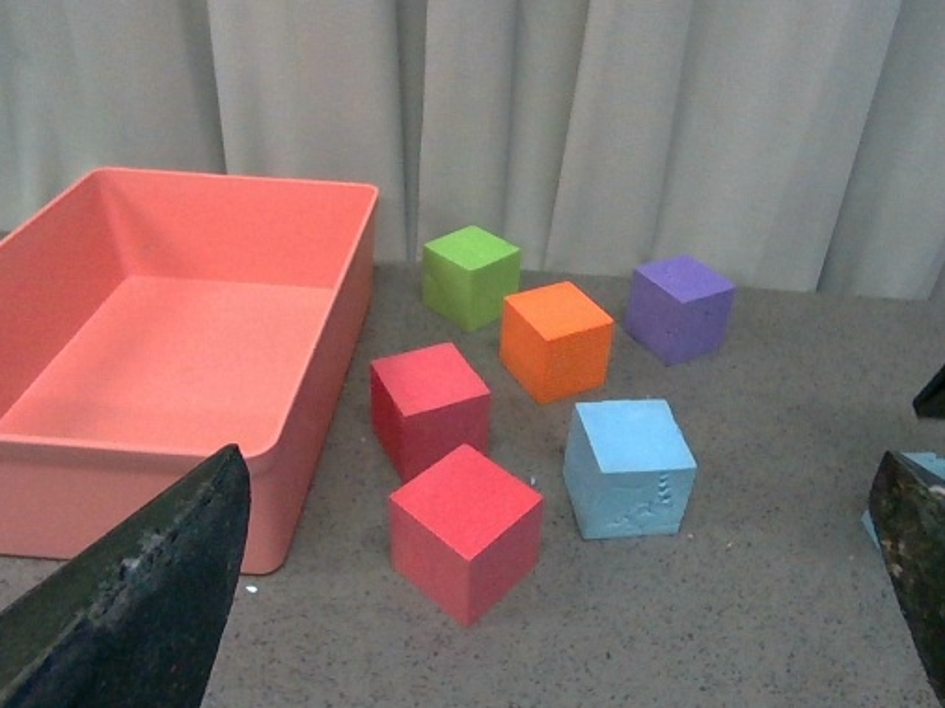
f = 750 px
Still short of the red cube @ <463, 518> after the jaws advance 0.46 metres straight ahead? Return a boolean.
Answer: False
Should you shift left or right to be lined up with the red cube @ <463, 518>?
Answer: Left.
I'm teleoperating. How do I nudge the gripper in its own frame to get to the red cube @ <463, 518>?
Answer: Left by 0.021 metres, then down by 0.205 metres, then forward by 0.206 metres.
